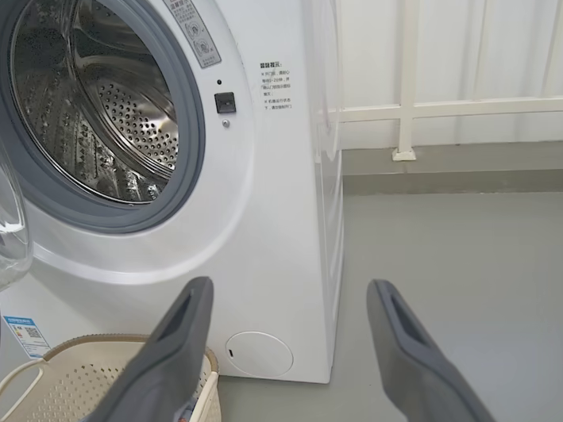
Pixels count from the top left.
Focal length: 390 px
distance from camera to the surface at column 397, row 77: 107.7 cm
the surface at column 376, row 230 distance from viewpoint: 100.0 cm
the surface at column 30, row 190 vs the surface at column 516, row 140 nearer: The surface at column 30, row 190
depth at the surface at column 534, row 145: 116.7 cm
